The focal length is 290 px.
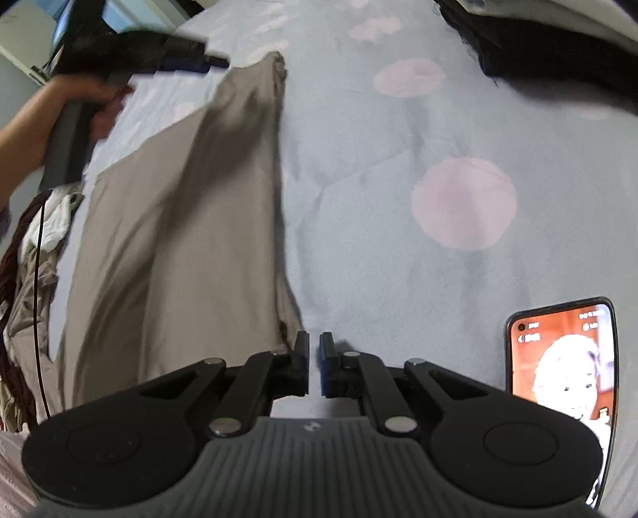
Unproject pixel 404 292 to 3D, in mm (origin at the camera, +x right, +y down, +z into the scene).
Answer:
(50, 14, 164)

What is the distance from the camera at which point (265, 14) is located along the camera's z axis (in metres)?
0.487

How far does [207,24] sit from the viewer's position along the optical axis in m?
0.700

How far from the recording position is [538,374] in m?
0.111

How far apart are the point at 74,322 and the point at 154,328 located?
0.207 m

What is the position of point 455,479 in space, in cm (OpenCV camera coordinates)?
(2.5, 3.8, 3.9)

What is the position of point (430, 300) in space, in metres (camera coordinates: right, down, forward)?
(0.063, 0.018, 0.156)

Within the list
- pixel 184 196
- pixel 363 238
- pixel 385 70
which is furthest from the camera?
pixel 184 196

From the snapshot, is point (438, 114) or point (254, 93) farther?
point (254, 93)

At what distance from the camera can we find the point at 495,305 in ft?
0.458

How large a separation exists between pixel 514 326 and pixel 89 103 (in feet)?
1.138

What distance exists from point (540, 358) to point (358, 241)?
129 millimetres

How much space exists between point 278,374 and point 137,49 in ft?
0.965

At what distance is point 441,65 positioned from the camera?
0.721 feet

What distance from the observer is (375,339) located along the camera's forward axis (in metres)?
0.161

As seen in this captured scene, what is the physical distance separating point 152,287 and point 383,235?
0.213 metres

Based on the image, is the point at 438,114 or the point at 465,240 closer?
the point at 465,240

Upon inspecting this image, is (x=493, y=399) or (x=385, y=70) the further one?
(x=385, y=70)

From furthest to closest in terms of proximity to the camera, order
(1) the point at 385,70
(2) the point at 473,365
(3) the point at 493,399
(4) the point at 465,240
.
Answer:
(1) the point at 385,70
(4) the point at 465,240
(2) the point at 473,365
(3) the point at 493,399

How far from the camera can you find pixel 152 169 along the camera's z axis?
0.346 meters

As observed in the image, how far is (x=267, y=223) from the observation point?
224mm

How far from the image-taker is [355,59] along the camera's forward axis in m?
0.270

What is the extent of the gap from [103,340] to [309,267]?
25.3cm
